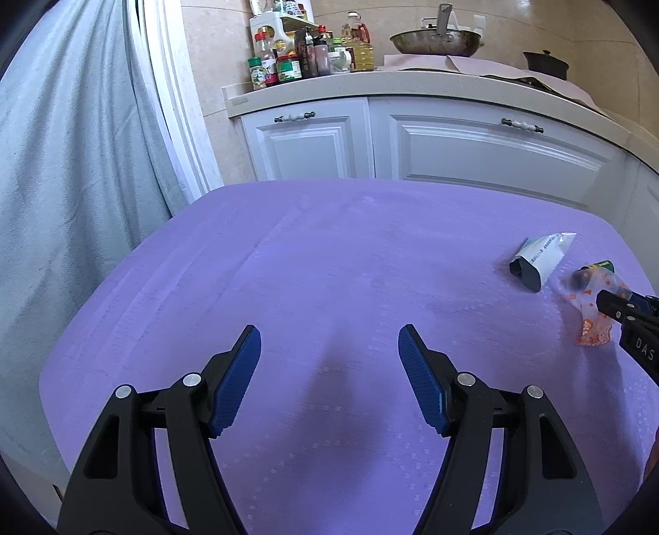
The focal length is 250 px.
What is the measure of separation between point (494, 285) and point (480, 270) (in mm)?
21

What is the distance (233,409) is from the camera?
75 mm

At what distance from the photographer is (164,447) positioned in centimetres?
11.0

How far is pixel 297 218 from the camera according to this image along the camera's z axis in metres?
0.310

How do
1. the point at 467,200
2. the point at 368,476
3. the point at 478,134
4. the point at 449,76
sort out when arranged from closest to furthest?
the point at 368,476 < the point at 467,200 < the point at 449,76 < the point at 478,134

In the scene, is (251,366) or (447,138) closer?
(251,366)

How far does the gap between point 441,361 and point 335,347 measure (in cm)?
9.4

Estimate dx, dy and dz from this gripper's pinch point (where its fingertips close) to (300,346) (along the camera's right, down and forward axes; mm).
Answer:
(-21, 22, 42)

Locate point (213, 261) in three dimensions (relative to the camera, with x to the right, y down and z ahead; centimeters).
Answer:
(-13.3, -0.6, 26.6)

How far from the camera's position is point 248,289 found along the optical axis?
0.223 m

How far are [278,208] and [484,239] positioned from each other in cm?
26.2

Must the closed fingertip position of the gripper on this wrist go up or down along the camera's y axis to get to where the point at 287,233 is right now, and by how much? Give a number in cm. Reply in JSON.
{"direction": "up", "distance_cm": 7.2}

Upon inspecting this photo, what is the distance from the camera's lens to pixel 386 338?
16.8 cm

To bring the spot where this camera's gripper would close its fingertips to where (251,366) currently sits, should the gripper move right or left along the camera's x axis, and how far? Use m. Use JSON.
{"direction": "left", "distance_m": 0.034}

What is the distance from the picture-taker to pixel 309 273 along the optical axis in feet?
0.752

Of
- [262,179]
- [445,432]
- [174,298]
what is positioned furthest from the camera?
[262,179]

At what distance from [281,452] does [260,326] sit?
10.0cm

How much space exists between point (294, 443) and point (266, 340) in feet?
0.263

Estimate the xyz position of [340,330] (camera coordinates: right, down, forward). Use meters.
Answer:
(0.007, 0.046, 0.178)

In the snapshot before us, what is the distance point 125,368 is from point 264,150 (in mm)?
690

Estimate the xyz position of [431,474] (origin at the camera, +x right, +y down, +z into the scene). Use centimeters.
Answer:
(5.3, 11.1, 9.4)

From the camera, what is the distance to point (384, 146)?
0.595 meters

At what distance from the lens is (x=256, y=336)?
0.111 meters

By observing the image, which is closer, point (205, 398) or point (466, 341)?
point (205, 398)

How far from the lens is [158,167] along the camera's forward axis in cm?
45.6

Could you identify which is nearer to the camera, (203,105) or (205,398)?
(205,398)

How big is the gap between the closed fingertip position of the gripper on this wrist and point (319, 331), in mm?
52
